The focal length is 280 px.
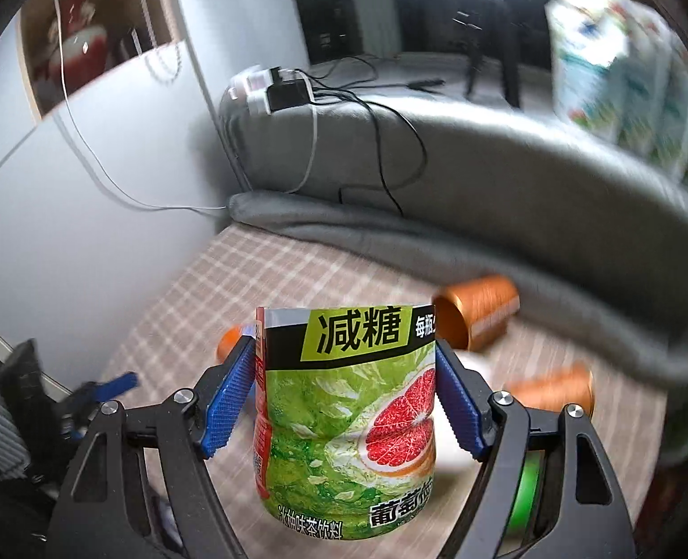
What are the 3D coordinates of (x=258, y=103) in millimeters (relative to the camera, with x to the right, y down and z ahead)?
(-125, -258, 331)

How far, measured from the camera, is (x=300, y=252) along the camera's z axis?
0.414 m

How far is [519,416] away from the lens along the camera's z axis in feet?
0.208

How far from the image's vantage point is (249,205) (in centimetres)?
45.9

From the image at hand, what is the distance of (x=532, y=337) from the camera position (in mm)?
259

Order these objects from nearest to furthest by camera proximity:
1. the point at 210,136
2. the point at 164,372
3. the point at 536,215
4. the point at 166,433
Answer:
1. the point at 166,433
2. the point at 536,215
3. the point at 164,372
4. the point at 210,136

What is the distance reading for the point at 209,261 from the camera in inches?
17.49

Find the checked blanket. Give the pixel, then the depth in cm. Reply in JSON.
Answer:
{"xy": [194, 301], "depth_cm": 38.6}

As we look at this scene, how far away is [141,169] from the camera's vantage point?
352 mm

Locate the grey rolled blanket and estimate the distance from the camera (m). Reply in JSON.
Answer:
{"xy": [429, 238], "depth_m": 0.324}

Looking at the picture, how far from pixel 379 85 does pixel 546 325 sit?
0.460 m

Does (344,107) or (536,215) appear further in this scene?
(344,107)

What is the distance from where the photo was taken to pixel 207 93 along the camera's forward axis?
1.273 ft

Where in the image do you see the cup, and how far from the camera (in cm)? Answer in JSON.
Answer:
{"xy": [476, 316], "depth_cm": 23.1}

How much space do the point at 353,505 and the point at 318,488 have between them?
0.013 metres

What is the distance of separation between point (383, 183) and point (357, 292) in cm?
14.2

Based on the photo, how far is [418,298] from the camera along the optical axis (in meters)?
0.328

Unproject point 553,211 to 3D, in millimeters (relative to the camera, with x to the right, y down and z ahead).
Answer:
(216, -68, 217)

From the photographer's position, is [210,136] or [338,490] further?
[210,136]

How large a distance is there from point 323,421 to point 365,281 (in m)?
0.288

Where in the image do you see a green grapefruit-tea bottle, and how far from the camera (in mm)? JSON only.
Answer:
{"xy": [347, 417], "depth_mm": 76}
